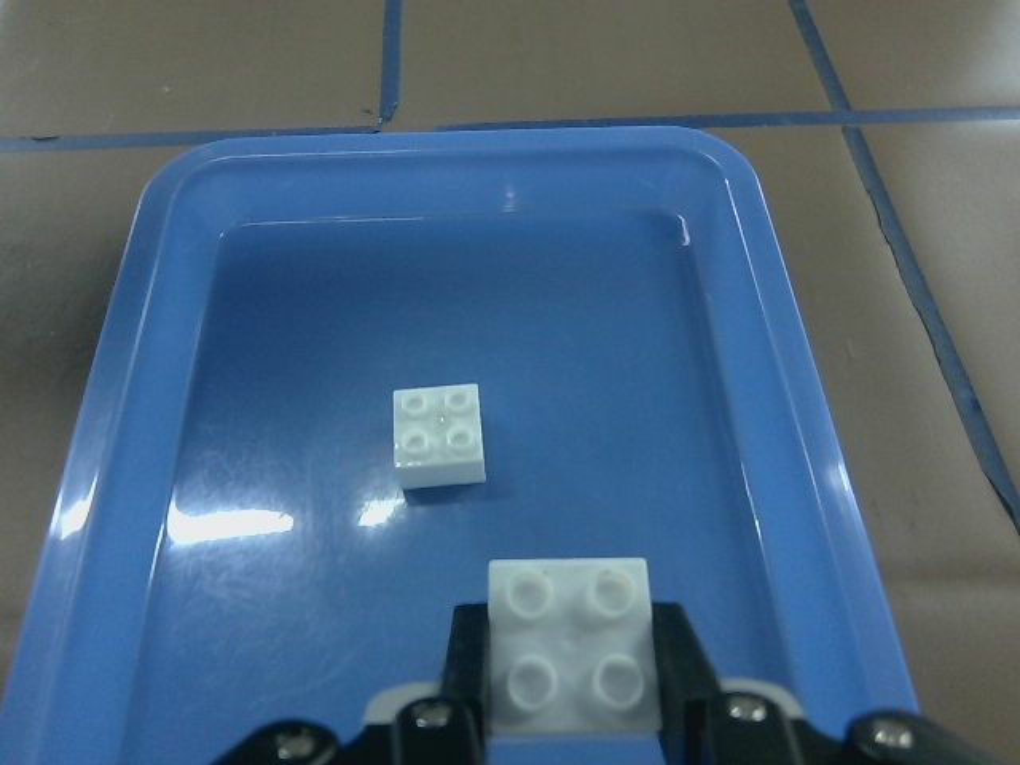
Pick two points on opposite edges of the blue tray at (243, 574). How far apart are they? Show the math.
Physical size ≈ 26.3 cm
Edges: (69, 458), (830, 422)
Size in pixels = √((830 - 69)² + (458 - 422)²) = 762 px
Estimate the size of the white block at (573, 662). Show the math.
Physical size ≈ 3.1 cm
Edges: (572, 560), (575, 732)
Size in pixels = √((575 - 572)² + (732 - 560)²) = 172 px
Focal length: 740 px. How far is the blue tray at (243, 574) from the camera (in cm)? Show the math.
Distance = focal length × physical size / size in pixels = 740 × 26.3 / 762 = 25.5 cm
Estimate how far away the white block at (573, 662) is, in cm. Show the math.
Distance = focal length × physical size / size in pixels = 740 × 3.1 / 172 = 13.3 cm
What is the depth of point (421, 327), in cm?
31.5
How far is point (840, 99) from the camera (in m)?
0.394
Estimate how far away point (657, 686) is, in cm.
13.8
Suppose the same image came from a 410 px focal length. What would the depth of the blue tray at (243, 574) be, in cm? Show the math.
Distance = focal length × physical size / size in pixels = 410 × 26.3 / 762 = 14.2 cm
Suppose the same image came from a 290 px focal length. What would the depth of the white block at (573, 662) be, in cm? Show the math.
Distance = focal length × physical size / size in pixels = 290 × 3.1 / 172 = 5.2 cm
